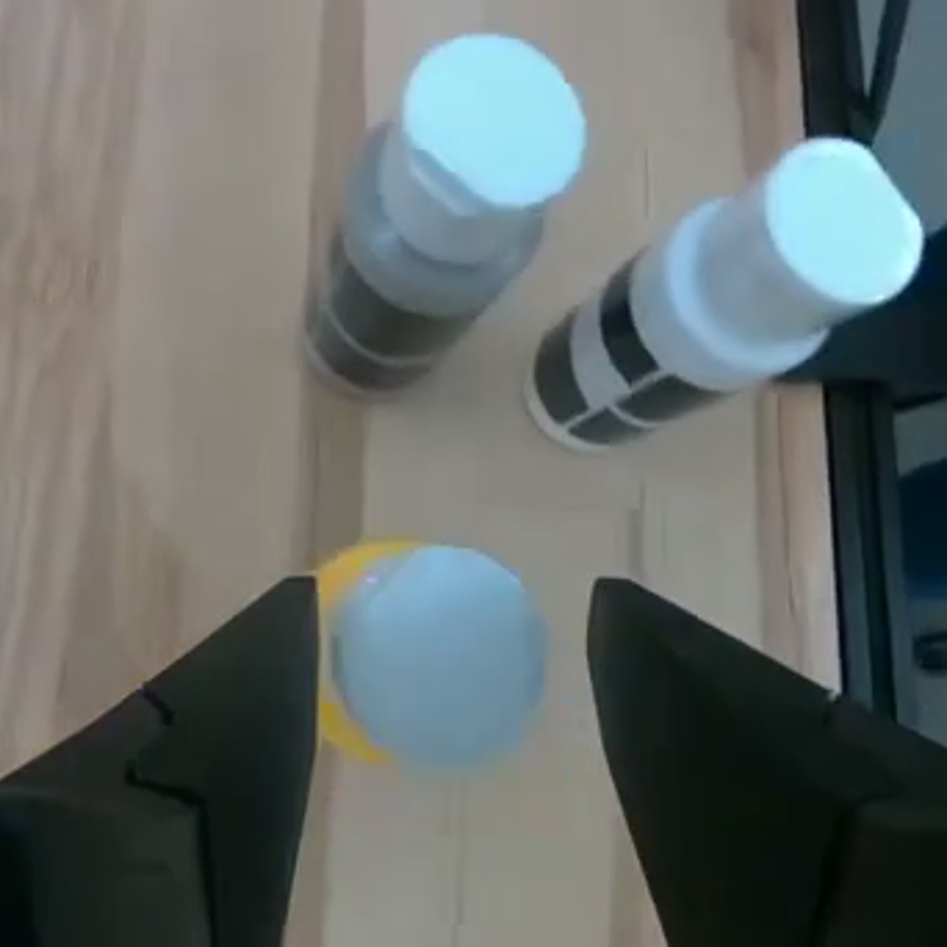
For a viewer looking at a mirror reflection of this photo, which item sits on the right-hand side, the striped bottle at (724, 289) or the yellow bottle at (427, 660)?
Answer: the yellow bottle
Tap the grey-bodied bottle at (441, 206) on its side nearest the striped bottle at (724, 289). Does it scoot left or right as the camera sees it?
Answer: left
